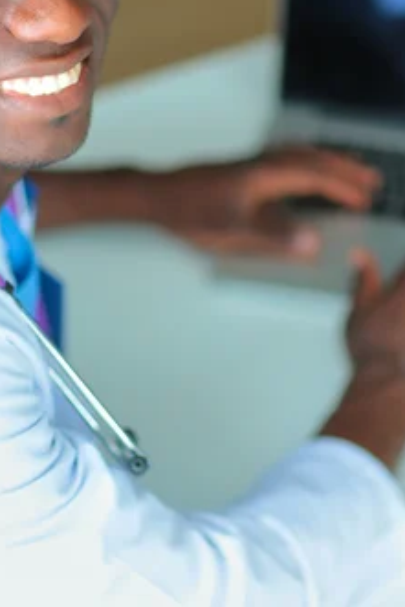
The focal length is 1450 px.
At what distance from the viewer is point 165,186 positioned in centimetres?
148

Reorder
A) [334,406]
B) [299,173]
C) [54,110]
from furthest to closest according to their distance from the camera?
[299,173]
[334,406]
[54,110]

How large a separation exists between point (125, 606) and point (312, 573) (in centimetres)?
16

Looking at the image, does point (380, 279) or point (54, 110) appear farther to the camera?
point (380, 279)

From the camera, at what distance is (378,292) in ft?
4.35

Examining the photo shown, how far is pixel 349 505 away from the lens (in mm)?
1088

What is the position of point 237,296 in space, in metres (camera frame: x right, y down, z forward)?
(0.03, -0.01, 1.37)

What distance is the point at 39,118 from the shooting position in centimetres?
94

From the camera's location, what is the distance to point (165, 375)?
129 centimetres

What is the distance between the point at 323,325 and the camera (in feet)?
4.41

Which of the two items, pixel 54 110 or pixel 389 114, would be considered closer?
pixel 54 110

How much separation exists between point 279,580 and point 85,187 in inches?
22.6

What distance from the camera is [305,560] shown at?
1.03 meters

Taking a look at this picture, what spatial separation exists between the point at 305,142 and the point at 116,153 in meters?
0.21

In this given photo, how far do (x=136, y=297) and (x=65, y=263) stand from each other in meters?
0.09

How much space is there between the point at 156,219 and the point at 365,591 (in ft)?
1.67

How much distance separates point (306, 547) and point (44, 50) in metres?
0.40

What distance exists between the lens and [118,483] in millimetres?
931

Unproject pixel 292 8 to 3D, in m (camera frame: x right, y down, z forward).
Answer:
(0.09, -0.30, 1.48)

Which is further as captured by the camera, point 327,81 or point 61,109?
point 327,81

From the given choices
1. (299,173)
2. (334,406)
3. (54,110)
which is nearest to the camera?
(54,110)

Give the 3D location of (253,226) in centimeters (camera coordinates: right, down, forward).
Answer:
(5, -8, 144)

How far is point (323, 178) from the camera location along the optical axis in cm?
145
